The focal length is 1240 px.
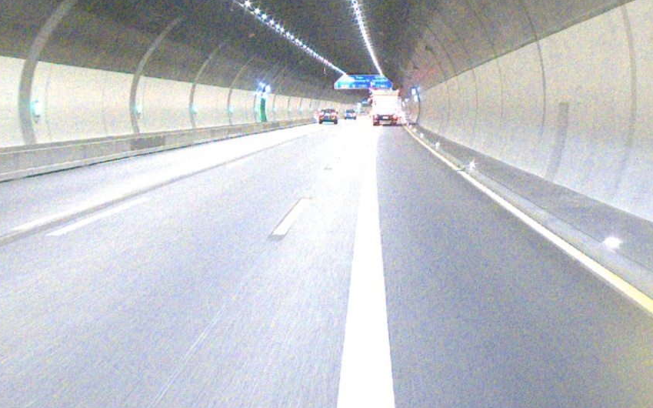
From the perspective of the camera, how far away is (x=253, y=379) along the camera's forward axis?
23.4 ft

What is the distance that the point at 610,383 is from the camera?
703cm

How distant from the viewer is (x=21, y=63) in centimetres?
4460

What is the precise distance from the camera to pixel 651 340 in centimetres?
840

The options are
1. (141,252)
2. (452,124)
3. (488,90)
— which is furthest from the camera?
(452,124)

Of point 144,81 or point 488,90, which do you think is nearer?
point 488,90

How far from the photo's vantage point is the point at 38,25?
145ft

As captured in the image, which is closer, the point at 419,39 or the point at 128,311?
the point at 128,311

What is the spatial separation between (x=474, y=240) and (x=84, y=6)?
3534 cm

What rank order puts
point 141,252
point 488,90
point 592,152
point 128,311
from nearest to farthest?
1. point 128,311
2. point 141,252
3. point 592,152
4. point 488,90

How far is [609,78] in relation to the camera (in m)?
21.0

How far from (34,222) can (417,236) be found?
4991 mm

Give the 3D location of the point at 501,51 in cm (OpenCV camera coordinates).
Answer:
(523, -432, 3661)

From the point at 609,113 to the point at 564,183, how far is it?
10.6 ft

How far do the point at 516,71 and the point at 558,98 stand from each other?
7500 mm

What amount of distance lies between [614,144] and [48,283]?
11821 mm

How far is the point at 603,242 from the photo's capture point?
14.0 meters

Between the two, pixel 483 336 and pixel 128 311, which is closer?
pixel 483 336

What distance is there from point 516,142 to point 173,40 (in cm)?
3834

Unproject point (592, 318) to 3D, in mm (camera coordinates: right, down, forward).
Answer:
(2000, 817, 9324)

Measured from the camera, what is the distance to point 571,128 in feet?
81.0

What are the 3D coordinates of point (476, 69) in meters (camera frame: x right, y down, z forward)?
(5.73, -4.89, 47.06)

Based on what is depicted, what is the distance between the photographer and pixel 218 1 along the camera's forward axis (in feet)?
222
